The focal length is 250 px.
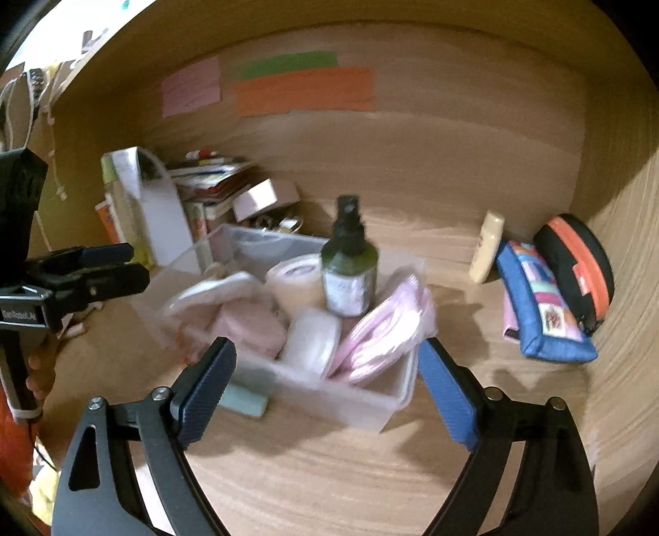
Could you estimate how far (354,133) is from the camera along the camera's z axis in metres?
0.304

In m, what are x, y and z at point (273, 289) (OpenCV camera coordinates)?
(-0.047, 0.014, 0.229)

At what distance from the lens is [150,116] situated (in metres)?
0.348

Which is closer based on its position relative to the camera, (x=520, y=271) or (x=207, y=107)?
(x=520, y=271)

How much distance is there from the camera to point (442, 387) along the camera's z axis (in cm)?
8.1

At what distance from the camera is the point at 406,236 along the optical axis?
368mm

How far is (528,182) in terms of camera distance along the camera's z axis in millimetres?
252

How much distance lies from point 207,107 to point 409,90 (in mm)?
314

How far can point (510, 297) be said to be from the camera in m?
0.245

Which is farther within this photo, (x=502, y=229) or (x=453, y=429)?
(x=502, y=229)

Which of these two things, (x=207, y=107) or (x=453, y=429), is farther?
(x=207, y=107)

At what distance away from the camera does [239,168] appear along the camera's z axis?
1.063 ft

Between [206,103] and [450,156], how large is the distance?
386 mm

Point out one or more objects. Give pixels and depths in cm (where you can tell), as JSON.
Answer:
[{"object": "dark green spray bottle", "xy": [349, 263], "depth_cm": 16.5}, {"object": "cream tube", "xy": [486, 247], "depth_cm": 28.4}, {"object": "black-and-orange case", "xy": [576, 267]}, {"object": "blue patterned pouch", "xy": [539, 313], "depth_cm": 18.5}, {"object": "small pink box", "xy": [258, 198], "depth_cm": 32.2}, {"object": "bagged pink rope", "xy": [379, 330]}]

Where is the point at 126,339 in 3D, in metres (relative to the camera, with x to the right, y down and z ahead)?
(-0.261, 0.086, 0.251)

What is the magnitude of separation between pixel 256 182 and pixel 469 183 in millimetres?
323

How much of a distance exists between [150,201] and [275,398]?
333 millimetres

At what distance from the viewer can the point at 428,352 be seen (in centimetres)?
9.8
